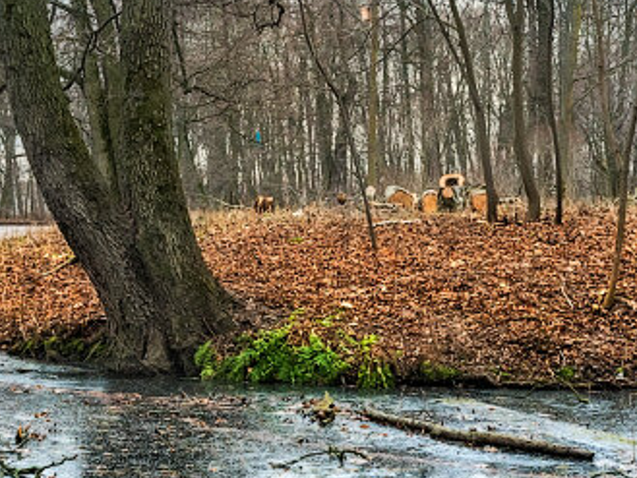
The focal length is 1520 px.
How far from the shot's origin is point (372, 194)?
30556 mm

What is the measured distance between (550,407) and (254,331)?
3.20m

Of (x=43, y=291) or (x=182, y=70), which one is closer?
(x=182, y=70)

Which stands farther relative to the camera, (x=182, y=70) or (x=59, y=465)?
(x=182, y=70)

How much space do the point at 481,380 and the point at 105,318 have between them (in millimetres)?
4096

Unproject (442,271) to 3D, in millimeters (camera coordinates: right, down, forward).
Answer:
(1401, 387, 17584)

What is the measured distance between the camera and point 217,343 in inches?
570

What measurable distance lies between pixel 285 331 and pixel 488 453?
14.7 feet

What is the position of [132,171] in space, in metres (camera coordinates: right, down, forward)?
(-1.73, -0.63, 14.09)

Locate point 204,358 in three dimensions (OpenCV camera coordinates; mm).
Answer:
(-1091, 1143, 14368)

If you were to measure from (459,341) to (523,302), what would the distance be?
1649mm

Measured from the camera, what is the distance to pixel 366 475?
9.36 metres

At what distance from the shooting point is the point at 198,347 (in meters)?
14.5

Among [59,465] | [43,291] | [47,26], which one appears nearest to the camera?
[59,465]

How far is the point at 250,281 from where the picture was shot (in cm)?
1712

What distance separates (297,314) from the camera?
15.0 meters

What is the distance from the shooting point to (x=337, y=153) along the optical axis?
37.3 metres

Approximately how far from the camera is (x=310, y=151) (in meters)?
53.3

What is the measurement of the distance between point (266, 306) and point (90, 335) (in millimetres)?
1899

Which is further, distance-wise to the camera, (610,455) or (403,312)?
(403,312)

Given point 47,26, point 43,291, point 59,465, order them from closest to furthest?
point 59,465, point 47,26, point 43,291

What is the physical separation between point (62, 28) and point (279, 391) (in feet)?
54.6

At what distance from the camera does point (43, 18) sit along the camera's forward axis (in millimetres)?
13946
